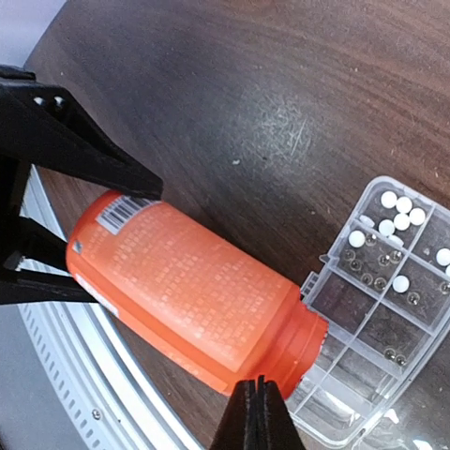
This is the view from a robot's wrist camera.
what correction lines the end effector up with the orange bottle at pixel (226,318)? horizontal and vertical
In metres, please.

The move is 0.010 m left and 0.018 m up.

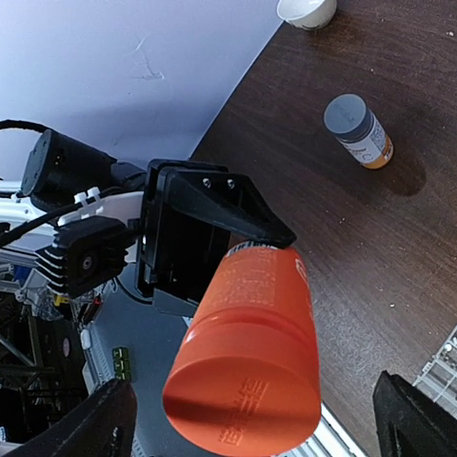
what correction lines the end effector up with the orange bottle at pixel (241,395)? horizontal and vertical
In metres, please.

The move is 0.004 m left and 0.007 m up.

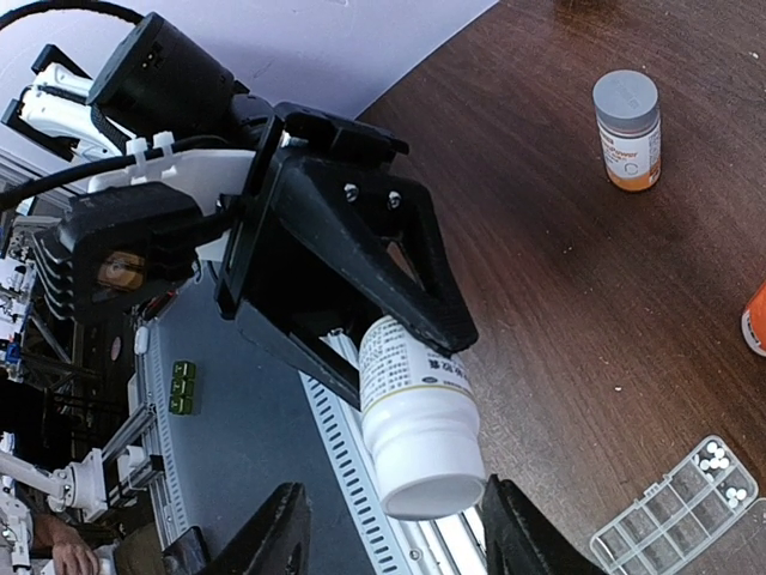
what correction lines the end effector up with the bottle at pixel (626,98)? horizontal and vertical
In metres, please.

The move is 0.172 m right and 0.115 m up.

